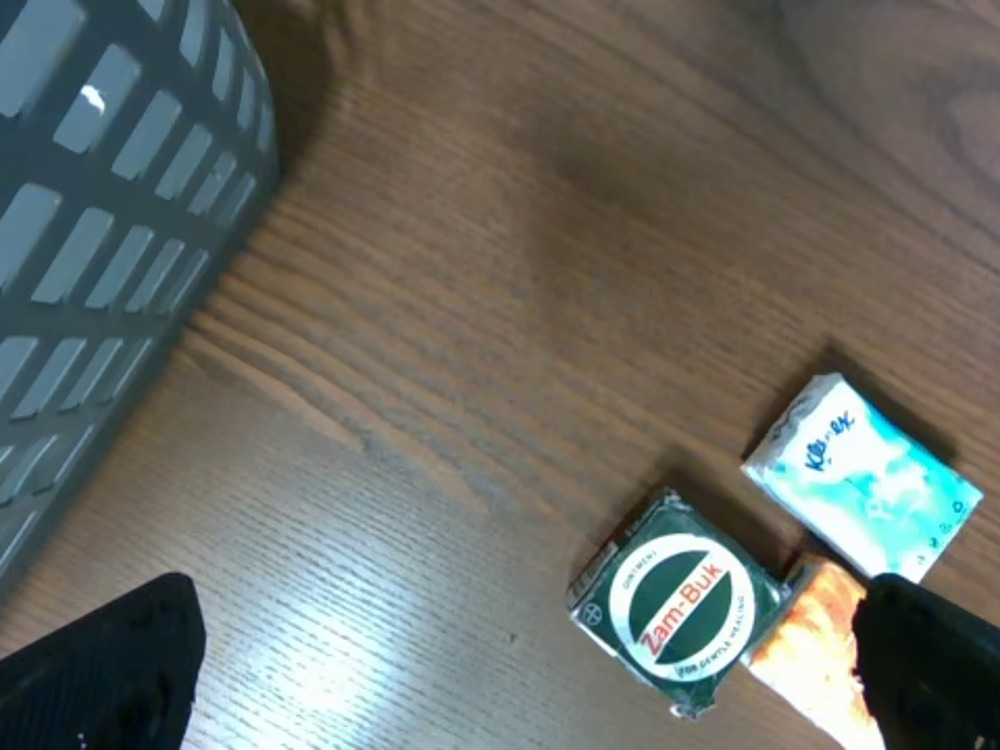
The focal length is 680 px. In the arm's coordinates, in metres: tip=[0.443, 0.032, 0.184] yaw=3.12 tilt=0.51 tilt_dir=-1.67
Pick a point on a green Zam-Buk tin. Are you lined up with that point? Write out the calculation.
Green Zam-Buk tin: pixel (673, 601)
Where the gripper would land: (501, 479)
Gap right in the image: about 0.066 m
Gap up in the image: about -0.044 m
Image right, in the arm's axes = (cos(yaw), sin(yaw)) = (cos(3.12), sin(3.12)) = (-1.000, 0.022)
Image up, in the arm's axes = (-sin(yaw), cos(yaw)) = (-0.022, -1.000)
Move = gap right * image right + gap up * image up = 0.066 * (-1.000, 0.022) + (-0.044) * (-0.022, -1.000) = (-0.065, 0.045) m
New position = tip + move = (0.443, 0.032) + (-0.065, 0.045) = (0.378, 0.077) m
Distance to move = sqrt((-0.065)^2 + 0.045^2) = 0.079 m
Lined up (within 0.02 m)? 0.079 >= 0.02, so no
